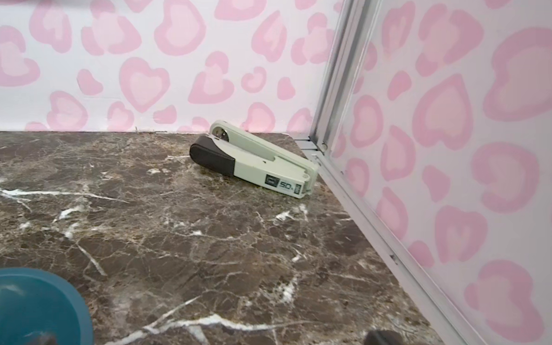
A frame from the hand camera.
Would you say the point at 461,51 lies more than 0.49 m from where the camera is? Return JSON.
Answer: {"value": false}
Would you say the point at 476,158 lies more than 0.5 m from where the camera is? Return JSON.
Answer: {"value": false}
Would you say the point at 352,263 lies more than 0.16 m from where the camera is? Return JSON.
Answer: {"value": true}
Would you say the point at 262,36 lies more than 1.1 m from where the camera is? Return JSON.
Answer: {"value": false}
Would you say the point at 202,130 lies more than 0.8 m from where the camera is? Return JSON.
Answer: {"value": false}
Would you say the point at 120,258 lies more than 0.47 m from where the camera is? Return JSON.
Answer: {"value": false}
